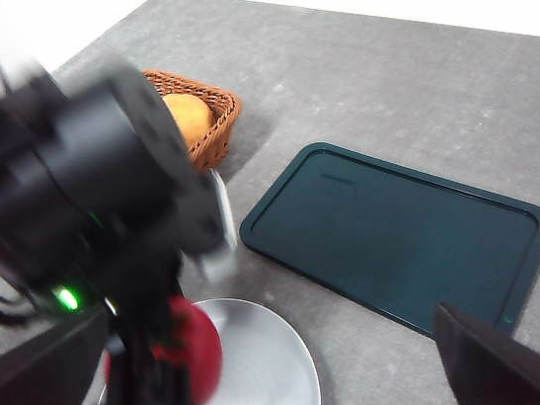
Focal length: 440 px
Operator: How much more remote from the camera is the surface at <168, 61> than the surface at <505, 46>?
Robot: Something like 6.1 inches.
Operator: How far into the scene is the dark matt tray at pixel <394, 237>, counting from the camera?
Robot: The depth is 16.8 inches.
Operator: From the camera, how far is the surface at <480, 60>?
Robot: Depth: 22.3 inches.
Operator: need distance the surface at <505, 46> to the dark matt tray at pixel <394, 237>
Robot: About 13.0 inches apart.
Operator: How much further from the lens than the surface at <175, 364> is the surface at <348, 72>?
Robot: Around 14.0 inches deeper.
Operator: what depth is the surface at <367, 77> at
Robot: It's 23.4 inches away.
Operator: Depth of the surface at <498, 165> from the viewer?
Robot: I'd say 18.1 inches.
